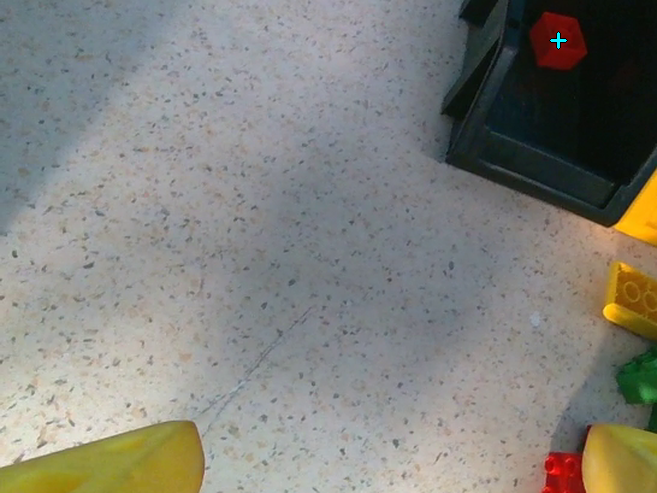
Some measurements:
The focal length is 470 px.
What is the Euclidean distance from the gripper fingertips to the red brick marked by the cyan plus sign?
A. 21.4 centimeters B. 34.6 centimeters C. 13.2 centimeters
B.
